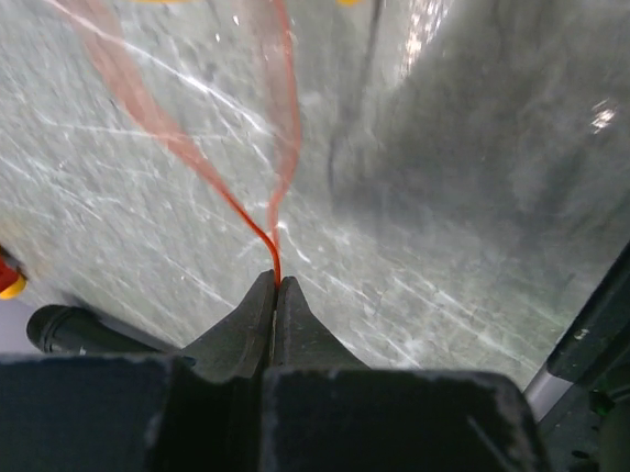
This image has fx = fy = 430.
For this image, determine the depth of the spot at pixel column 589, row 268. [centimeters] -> 13.9
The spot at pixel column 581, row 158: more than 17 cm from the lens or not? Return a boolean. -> false
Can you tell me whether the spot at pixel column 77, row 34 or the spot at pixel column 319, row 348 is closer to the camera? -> spot at pixel column 319, row 348
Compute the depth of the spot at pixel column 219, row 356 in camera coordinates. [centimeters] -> 7.7
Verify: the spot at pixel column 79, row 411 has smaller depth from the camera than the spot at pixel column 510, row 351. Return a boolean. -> true
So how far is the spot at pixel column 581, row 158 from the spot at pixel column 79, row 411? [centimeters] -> 13.0
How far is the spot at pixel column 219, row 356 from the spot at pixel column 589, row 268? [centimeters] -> 12.2
